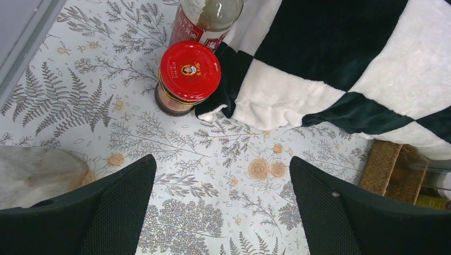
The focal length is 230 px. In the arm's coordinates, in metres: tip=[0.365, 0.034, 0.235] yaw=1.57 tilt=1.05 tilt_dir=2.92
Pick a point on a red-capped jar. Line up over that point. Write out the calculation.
Red-capped jar: at (190, 68)
Spot straight below the gripper: (173, 159)
Error right in the image ≈ -0.006 m (as if seen from straight overhead; perspective puts the point's pixel right of the landing spot)
Error up in the image ≈ 0.096 m
Image right, in the arm's axes = (cos(yaw), sin(yaw)) = (cos(1.57), sin(1.57)) = (0.001, 1.000)
Image up, in the arm's axes = (-sin(yaw), cos(yaw)) = (-1.000, 0.001)
Move = error right · image right + error up · image up = -0.006 · (0.001, 1.000) + 0.096 · (-1.000, 0.001) = (-0.096, -0.006) m
Goal = tip + move = (0.365, 0.034) + (-0.096, -0.006) = (0.269, 0.028) m
Distance to move = √((-0.096)² + (-0.006)²) = 0.096 m
Already lined up (within 0.02 m)? 0.096 ≥ 0.02, so no
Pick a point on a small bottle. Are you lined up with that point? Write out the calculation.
Small bottle: at (206, 17)
Spot straight below the gripper: (173, 159)
Error right in the image ≈ 0.003 m
Error up in the image ≈ 0.139 m
Image right, in the arm's axes = (cos(yaw), sin(yaw)) = (cos(1.57), sin(1.57)) = (0.001, 1.000)
Image up, in the arm's axes = (-sin(yaw), cos(yaw)) = (-1.000, 0.001)
Move = error right · image right + error up · image up = 0.003 · (0.001, 1.000) + 0.139 · (-1.000, 0.001) = (-0.139, 0.003) m
Goal = tip + move = (0.365, 0.034) + (-0.139, 0.003) = (0.226, 0.037) m
Distance to move = √((-0.139)² + 0.003²) = 0.139 m
Lined up (within 0.02 m)? 0.139 ≥ 0.02, so no
